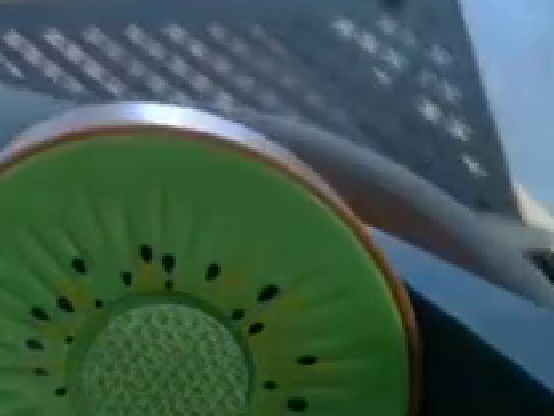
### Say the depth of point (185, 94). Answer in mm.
318

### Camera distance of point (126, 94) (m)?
0.315

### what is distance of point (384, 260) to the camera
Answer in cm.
8.6

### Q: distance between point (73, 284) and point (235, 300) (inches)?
0.6

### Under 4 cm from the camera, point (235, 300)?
no

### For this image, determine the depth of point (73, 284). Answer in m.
0.082

